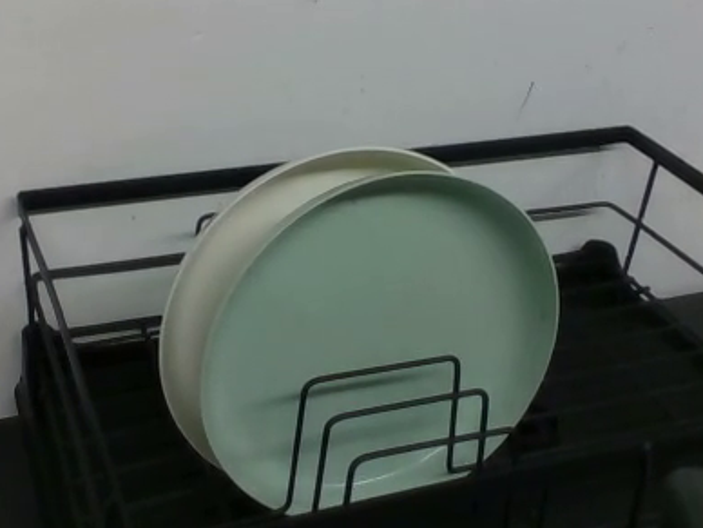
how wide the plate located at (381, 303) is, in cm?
Just about 19.2cm.
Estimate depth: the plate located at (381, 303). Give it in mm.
Around 565mm.
